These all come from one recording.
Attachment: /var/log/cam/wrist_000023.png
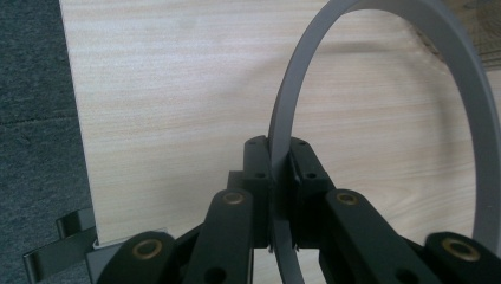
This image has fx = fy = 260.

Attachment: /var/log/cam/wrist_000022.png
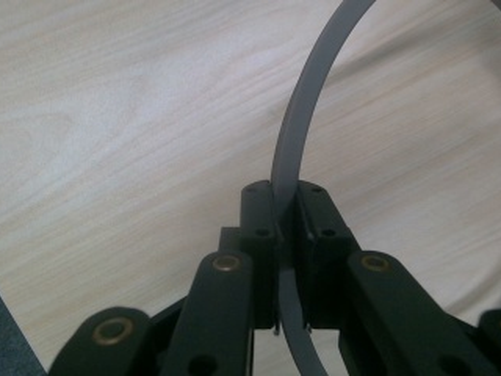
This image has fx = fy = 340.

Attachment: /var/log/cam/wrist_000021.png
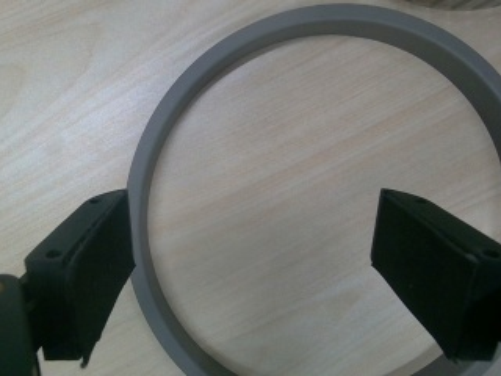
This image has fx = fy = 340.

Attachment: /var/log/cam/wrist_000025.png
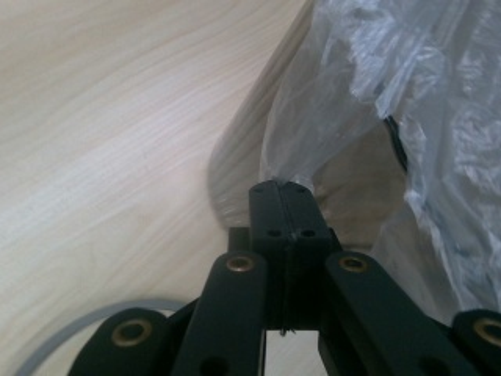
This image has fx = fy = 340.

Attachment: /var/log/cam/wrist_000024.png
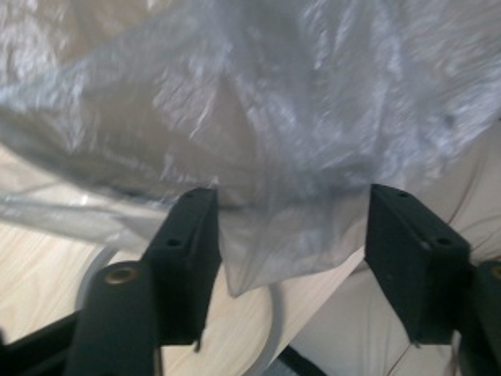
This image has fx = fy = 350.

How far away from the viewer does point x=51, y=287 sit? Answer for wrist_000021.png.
approx. 0.062 metres
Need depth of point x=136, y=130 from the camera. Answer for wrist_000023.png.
approx. 0.153 metres
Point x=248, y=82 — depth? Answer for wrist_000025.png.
approx. 0.367 metres
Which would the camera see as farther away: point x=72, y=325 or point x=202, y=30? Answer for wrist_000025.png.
point x=202, y=30
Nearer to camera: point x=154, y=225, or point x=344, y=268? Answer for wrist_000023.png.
point x=344, y=268
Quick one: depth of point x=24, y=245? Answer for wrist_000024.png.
approx. 0.359 metres
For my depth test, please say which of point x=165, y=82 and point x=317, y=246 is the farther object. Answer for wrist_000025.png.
point x=165, y=82
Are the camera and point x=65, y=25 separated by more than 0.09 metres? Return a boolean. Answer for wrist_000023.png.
true
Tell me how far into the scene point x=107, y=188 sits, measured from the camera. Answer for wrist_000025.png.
approx. 0.297 metres
